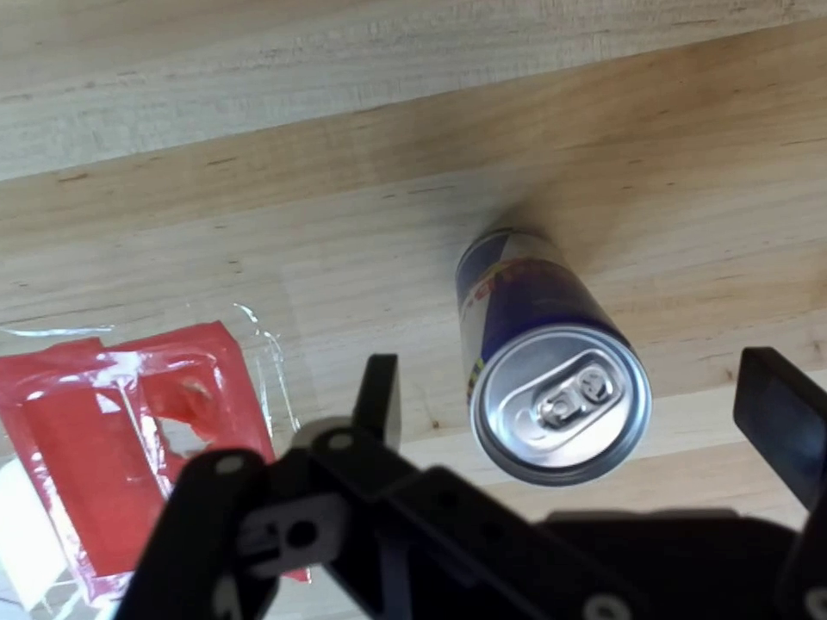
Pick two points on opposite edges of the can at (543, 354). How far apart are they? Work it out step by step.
True size: about 4.8 cm
Edges: (463, 363), (631, 346)
Size in the image = sqrt((631 - 463)^2 + (363 - 346)^2) = 169 px
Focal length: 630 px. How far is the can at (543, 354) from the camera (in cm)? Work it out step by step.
Distance = focal length * true size / size in the image = 630 * 4.8 / 169 = 17.9 cm
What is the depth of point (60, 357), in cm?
29.7
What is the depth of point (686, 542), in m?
0.09
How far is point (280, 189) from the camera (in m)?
0.28
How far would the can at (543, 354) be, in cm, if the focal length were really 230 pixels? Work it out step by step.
Distance = focal length * true size / size in the image = 230 * 4.8 / 169 = 6.5 cm
